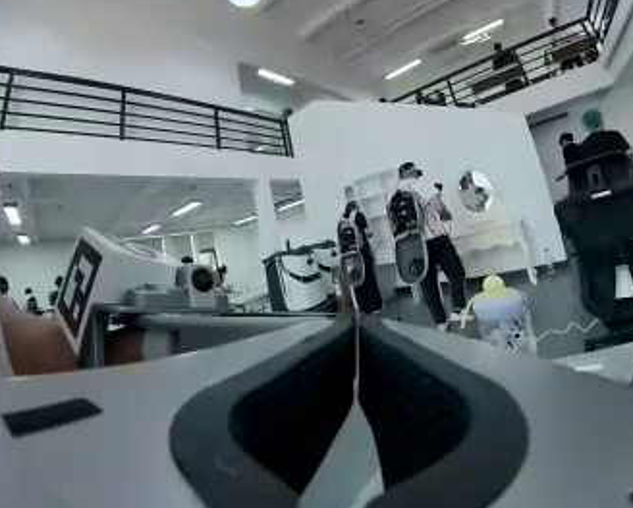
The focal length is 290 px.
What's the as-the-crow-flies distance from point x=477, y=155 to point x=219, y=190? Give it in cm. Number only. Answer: 402.0
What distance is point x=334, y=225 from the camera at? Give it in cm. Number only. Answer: 478.2
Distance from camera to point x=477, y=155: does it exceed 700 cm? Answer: no
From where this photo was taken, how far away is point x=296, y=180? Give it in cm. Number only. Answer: 524.2
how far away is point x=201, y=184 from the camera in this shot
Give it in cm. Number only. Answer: 430.6
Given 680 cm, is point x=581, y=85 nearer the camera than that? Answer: yes
